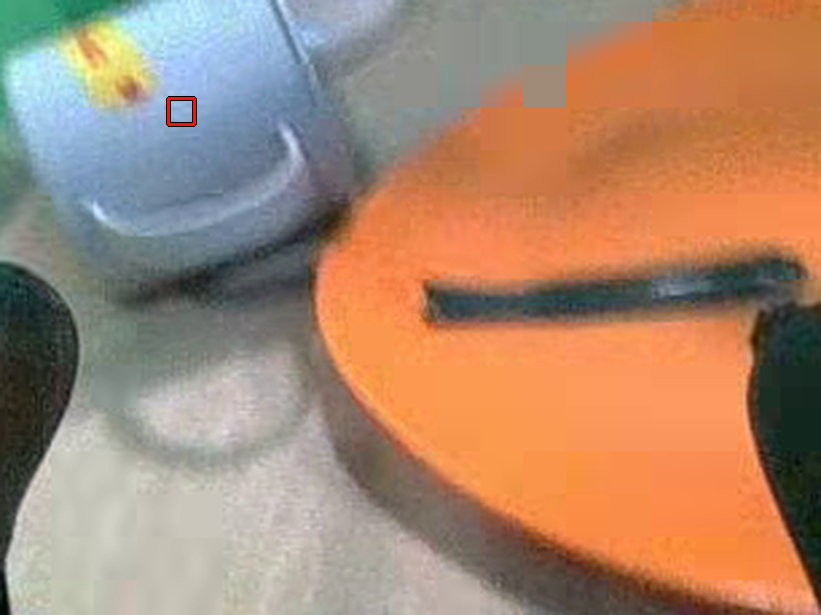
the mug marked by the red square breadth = 8.3 centimetres.
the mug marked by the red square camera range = 30.3 centimetres.
